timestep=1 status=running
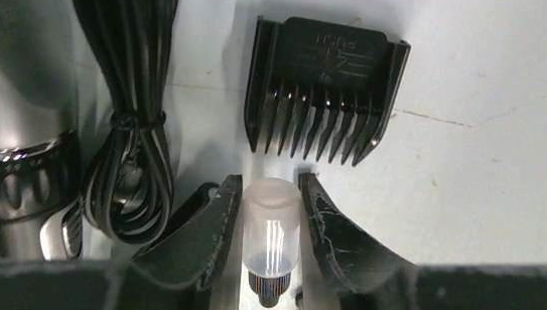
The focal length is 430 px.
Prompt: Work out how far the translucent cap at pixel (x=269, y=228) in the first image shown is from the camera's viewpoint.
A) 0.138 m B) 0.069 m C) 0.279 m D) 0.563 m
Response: A

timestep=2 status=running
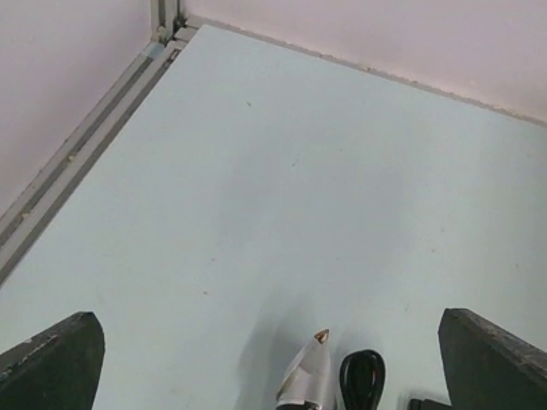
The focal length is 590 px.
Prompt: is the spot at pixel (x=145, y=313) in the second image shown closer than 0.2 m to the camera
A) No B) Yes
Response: A

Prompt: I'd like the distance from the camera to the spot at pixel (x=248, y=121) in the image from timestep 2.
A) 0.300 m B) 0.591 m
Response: B

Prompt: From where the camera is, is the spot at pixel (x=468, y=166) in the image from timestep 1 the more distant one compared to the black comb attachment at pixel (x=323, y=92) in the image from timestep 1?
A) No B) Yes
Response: B

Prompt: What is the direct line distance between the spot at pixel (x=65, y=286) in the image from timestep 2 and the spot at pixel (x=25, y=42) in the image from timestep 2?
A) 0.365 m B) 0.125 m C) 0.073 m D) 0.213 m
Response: D

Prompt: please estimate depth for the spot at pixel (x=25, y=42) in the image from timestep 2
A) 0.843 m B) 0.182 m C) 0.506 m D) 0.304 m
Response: C

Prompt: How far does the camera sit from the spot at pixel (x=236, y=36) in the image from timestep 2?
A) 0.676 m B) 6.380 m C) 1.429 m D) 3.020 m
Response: A

